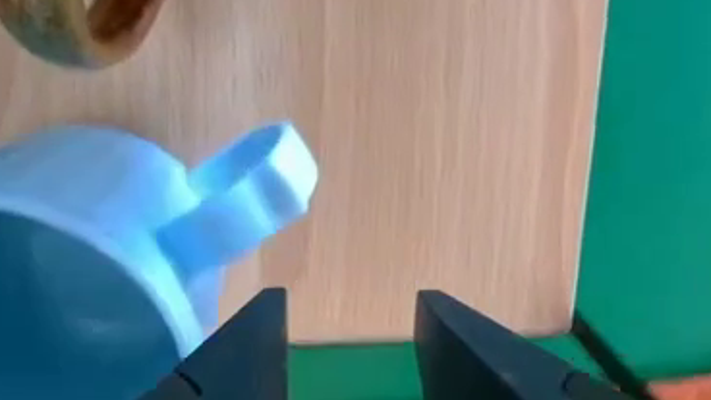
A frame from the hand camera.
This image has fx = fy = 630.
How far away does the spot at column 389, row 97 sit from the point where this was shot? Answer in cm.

20.2 centimeters

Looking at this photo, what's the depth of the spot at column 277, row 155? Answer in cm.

12.7 centimeters

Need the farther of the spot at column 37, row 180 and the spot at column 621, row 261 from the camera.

the spot at column 621, row 261

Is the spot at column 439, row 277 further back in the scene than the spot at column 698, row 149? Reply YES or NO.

NO

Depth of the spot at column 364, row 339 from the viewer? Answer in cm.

22.6 centimeters

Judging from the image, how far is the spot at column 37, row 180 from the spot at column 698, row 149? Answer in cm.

25.4 centimeters

